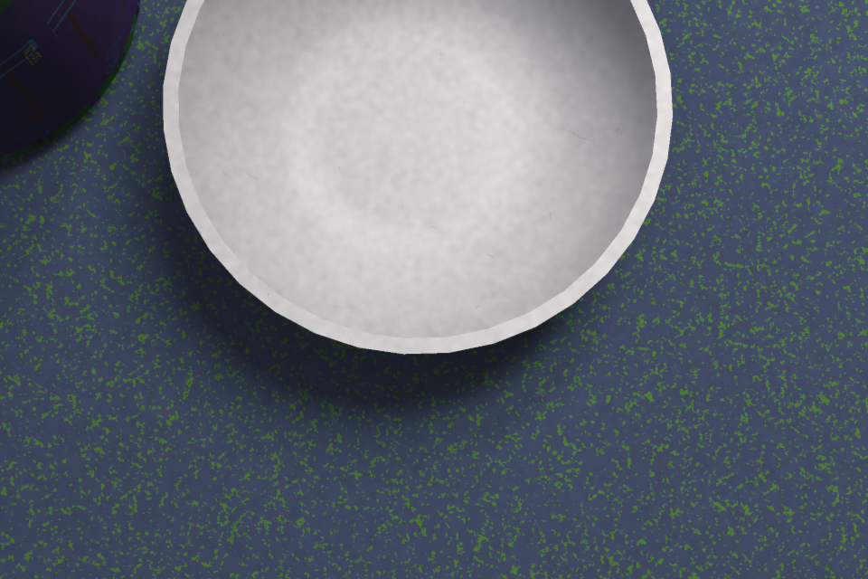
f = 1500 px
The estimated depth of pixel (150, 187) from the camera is 12.5 inches.
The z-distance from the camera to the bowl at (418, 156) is 12.4 inches.
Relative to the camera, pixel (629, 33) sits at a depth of 11.8 inches.
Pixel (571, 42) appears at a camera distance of 12.3 inches.
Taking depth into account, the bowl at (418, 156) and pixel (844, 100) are 3.7 inches apart.
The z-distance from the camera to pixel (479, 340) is 11.2 inches.
